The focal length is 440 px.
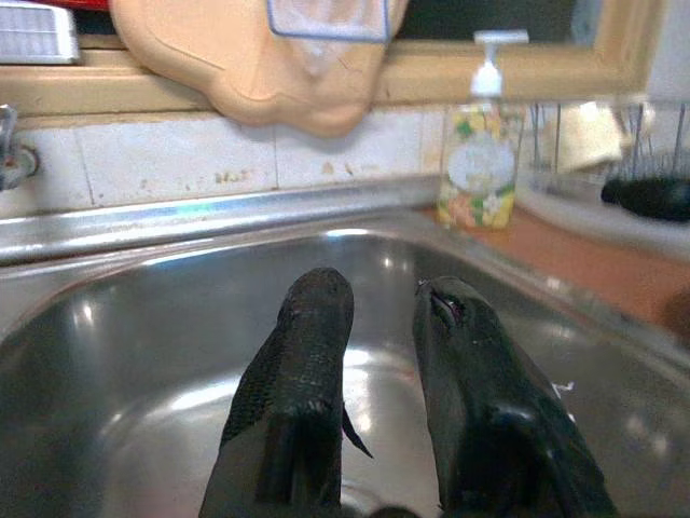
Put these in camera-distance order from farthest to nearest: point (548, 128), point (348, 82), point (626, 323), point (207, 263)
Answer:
point (548, 128) → point (348, 82) → point (207, 263) → point (626, 323)

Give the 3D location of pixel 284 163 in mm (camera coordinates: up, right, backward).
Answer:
(107, -72, -480)

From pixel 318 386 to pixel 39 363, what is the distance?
12.58 inches

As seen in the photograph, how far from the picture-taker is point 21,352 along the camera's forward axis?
0.284 meters

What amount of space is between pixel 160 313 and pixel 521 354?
0.367 meters

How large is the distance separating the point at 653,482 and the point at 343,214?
1.120 ft

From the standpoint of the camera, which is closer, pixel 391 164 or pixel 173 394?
pixel 173 394

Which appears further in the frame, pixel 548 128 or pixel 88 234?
pixel 548 128

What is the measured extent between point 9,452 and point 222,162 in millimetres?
301

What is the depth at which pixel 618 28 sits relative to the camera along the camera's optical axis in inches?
25.34

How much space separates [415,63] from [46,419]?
0.505 metres

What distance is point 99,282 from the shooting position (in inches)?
13.79

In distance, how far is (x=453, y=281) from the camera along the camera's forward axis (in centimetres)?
9.2

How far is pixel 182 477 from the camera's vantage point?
1.148ft

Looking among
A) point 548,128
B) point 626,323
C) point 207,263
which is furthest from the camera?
point 548,128

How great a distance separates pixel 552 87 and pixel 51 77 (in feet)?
1.931

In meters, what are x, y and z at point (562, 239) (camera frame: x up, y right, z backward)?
(0.022, 0.207, -0.424)

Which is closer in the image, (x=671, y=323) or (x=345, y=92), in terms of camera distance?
(x=671, y=323)

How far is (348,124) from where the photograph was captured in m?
0.474

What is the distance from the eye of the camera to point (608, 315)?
0.280 m

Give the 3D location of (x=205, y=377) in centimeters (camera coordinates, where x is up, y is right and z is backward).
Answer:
(-11.0, -13.7, -41.5)

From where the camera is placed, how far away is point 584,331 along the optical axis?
0.899ft

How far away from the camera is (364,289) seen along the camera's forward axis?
0.440m
